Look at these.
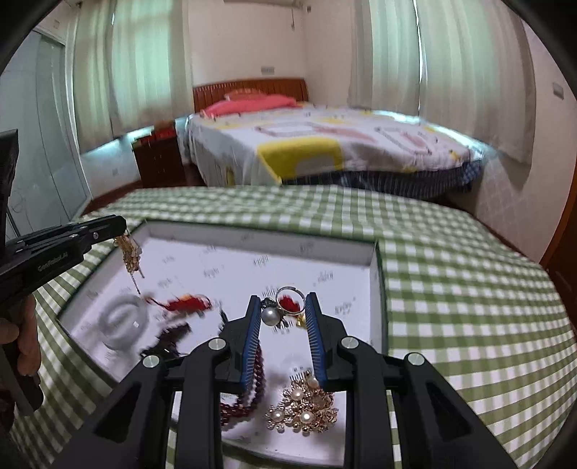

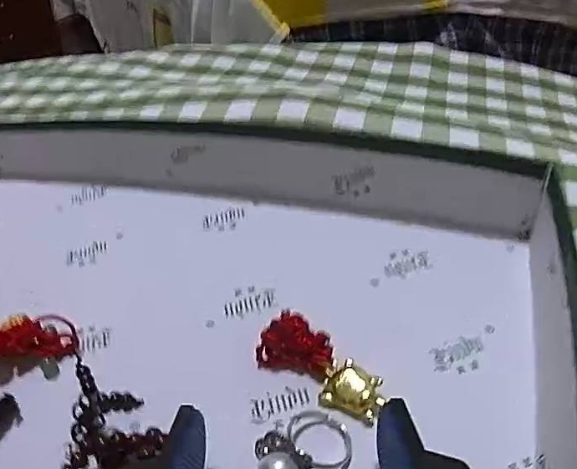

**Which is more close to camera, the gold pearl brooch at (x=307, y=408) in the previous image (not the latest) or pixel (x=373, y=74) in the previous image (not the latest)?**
the gold pearl brooch at (x=307, y=408) in the previous image (not the latest)

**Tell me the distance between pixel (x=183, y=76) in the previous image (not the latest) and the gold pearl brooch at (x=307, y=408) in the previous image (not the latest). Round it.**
approx. 255 centimetres

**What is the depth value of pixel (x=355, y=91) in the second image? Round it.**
approx. 34 centimetres

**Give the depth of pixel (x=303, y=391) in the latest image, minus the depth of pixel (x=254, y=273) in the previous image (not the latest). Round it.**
-9 centimetres

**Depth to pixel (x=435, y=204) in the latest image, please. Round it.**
approx. 20 centimetres

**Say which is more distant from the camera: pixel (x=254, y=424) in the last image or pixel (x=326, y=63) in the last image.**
pixel (x=326, y=63) in the last image

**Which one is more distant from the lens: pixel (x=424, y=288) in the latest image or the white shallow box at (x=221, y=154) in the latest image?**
the white shallow box at (x=221, y=154) in the latest image

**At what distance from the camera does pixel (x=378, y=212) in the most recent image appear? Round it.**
approx. 21 centimetres

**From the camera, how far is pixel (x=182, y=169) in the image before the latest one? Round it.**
approx. 192 centimetres

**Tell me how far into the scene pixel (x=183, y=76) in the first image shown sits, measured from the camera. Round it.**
approx. 156 centimetres

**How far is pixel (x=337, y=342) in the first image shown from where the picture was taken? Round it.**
approx. 8 centimetres

